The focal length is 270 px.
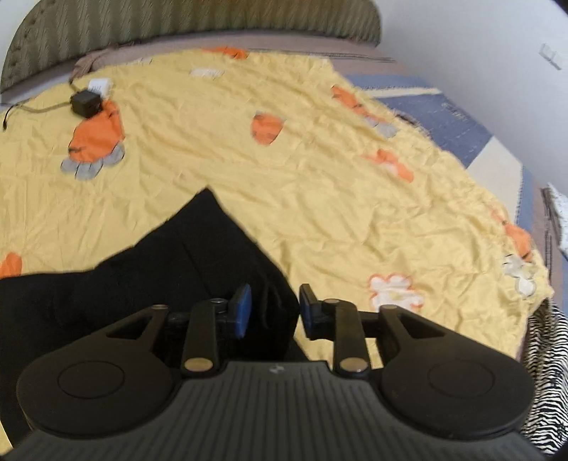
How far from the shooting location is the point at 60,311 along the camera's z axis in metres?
0.141

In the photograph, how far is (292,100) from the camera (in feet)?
1.539

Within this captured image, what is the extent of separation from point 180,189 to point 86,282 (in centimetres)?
15.1

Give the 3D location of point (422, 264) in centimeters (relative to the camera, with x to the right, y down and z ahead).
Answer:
(18.0, 4.9, 28.7)

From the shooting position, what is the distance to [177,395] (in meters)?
0.047

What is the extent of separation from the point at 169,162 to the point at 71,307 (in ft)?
0.697

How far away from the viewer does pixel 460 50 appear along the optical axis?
109.5 cm

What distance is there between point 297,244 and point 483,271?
0.297 m

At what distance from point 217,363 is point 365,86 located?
36.18 inches

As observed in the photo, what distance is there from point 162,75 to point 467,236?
64.0cm

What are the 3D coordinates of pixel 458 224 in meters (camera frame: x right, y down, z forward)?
(0.274, 0.000, 0.329)

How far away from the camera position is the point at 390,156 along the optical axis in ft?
1.386

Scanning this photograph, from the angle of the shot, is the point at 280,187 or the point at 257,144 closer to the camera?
the point at 280,187

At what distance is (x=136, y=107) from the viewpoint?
370 millimetres

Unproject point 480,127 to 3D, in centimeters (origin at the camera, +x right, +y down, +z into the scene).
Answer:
(101.1, -47.8, 94.7)

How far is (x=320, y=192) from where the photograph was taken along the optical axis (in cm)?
32.4

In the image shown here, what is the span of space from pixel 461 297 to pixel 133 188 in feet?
1.383

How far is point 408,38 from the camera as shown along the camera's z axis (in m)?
1.359

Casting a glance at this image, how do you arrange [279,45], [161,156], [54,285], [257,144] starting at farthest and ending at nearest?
1. [279,45]
2. [257,144]
3. [161,156]
4. [54,285]

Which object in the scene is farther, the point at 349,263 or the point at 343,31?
the point at 343,31

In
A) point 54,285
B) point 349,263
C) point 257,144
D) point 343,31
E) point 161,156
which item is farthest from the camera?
point 343,31

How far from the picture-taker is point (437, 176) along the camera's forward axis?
43.2 cm

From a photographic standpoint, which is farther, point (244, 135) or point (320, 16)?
point (320, 16)
